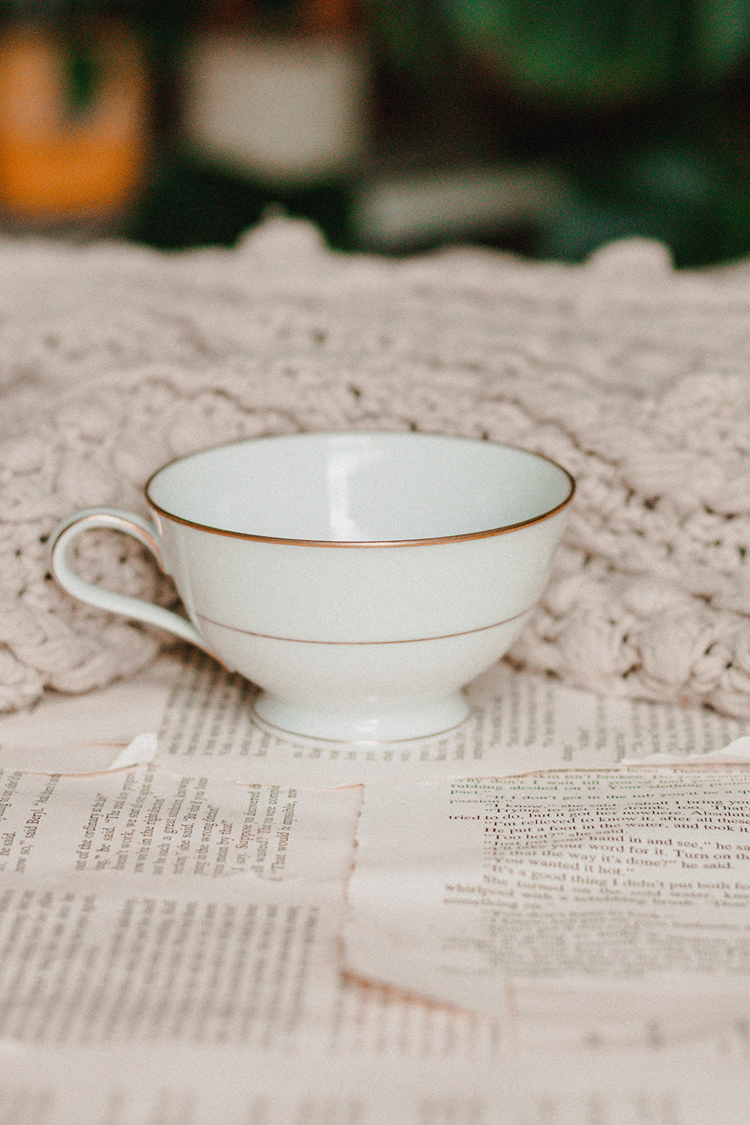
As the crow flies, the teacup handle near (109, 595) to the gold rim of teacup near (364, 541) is 3 inches.
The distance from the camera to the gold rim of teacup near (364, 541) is 13 inches.
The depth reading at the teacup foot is 14 inches.
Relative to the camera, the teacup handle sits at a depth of 15 inches.
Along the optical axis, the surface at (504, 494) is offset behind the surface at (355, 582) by 2 inches.
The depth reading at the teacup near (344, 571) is 13 inches.
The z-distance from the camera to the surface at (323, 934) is 12 inches.
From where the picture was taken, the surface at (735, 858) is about 13 inches away.
